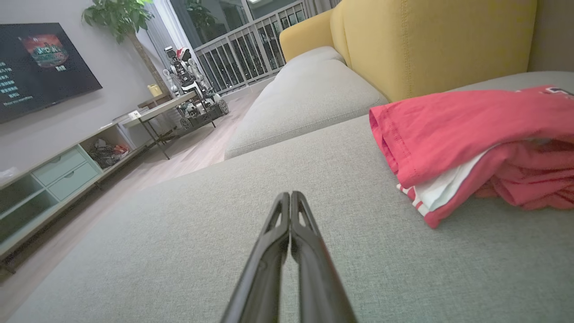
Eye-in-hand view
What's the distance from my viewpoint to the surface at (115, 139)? 233.1 centimetres
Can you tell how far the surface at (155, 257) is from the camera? 30.8 centimetres
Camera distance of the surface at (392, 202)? 23.6 centimetres
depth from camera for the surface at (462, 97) 23.3 centimetres
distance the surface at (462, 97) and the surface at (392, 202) 13.4 centimetres
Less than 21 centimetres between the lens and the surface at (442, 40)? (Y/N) N
